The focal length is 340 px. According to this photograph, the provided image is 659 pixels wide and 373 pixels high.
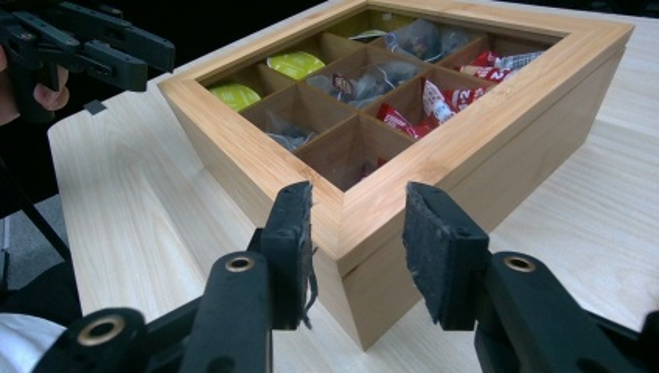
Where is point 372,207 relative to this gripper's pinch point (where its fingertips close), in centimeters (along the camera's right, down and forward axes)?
(0.8, 0.2, 1.7)

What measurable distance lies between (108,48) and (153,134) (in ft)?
0.543

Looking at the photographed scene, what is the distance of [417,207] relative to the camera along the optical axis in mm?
85

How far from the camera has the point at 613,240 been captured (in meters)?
0.197

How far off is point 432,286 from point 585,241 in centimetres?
17.8

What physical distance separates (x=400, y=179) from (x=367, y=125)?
7.2 cm

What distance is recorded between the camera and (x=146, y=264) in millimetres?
249

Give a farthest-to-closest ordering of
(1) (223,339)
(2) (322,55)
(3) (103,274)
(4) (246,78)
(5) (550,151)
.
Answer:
(2) (322,55) → (4) (246,78) → (3) (103,274) → (5) (550,151) → (1) (223,339)

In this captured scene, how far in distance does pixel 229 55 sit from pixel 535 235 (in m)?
0.272

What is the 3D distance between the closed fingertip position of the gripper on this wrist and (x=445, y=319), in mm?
48

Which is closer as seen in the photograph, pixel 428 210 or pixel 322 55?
pixel 428 210

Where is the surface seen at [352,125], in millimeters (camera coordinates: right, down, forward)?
(14, -37, 205)

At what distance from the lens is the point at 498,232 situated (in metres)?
0.215

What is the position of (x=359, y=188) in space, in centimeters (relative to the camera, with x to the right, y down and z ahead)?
(1.3, 0.1, 14.2)

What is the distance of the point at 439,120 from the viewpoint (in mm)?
192

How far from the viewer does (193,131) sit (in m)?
0.240

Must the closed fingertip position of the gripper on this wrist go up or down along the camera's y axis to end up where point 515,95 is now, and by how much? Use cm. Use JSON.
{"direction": "up", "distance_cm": 5.3}

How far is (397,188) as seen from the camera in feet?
0.439

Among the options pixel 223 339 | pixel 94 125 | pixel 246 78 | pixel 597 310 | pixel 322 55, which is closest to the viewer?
pixel 223 339

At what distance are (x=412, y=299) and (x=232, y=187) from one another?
0.140 metres

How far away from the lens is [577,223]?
0.209m

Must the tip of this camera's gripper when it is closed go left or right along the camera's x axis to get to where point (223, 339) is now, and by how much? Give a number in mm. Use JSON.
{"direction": "left", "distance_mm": 24}

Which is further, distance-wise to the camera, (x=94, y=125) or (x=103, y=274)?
(x=94, y=125)

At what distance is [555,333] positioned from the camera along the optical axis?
0.049m

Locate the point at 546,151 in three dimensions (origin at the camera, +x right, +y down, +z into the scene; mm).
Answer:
(136, -22, 210)

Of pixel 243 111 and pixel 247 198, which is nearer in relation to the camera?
pixel 247 198

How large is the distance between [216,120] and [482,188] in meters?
0.158
